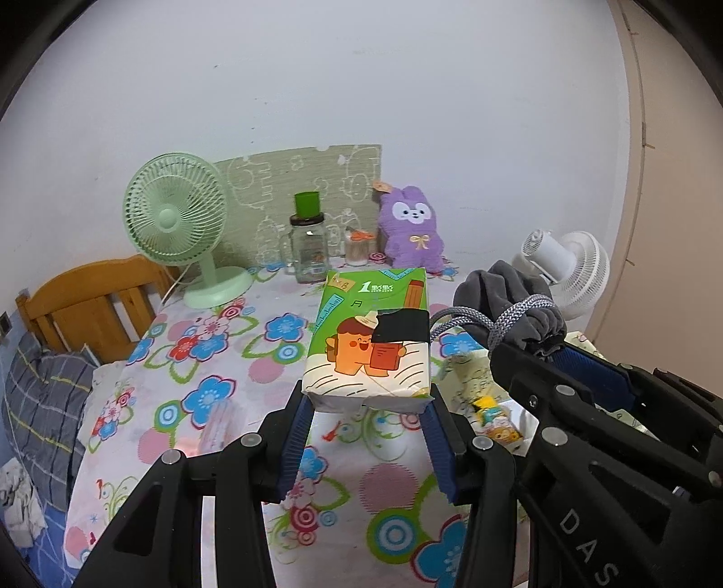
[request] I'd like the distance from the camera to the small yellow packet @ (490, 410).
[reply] Approximately 24.8 centimetres.
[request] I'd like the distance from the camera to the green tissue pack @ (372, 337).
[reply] Approximately 11.2 centimetres.
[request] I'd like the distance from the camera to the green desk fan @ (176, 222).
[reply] Approximately 37.0 centimetres.
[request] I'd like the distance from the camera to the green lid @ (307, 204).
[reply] Approximately 50.0 centimetres.
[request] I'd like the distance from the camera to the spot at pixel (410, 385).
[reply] Approximately 9.9 centimetres.
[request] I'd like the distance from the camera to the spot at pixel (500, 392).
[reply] Approximately 27.2 centimetres.
